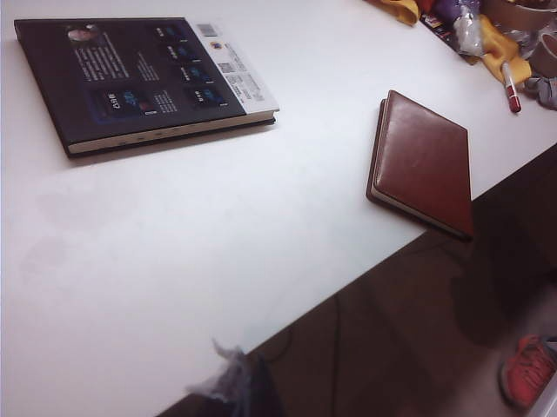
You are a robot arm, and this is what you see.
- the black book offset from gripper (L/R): Left by 167 mm
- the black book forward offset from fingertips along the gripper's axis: 368 mm
